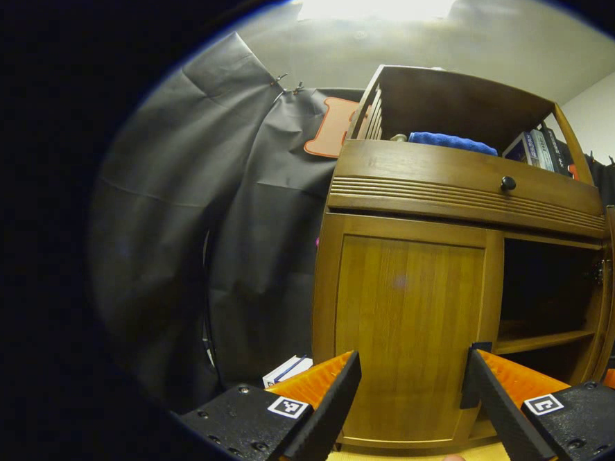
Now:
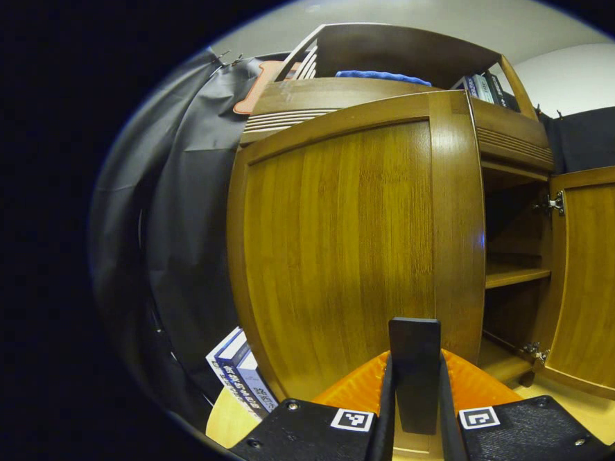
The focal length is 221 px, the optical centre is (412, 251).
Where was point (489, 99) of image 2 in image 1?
[548, 160]
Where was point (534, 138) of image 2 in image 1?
[588, 206]
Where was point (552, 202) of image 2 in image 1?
[600, 270]
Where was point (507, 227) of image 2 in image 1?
[559, 289]
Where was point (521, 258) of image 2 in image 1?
[567, 320]
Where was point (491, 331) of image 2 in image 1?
hidden
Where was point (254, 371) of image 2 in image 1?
hidden
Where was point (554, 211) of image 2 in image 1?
[601, 277]
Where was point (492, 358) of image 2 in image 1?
hidden
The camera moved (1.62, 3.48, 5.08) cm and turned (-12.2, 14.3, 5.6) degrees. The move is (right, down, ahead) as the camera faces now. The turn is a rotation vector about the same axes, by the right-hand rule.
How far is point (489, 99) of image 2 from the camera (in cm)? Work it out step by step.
In image 1: (548, 160)
Lens distortion: too large to triangulate
Depth ≈ 42.2 cm
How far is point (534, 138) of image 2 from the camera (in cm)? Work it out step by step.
In image 1: (588, 206)
Lens distortion: too large to triangulate
Depth ≈ 32.6 cm
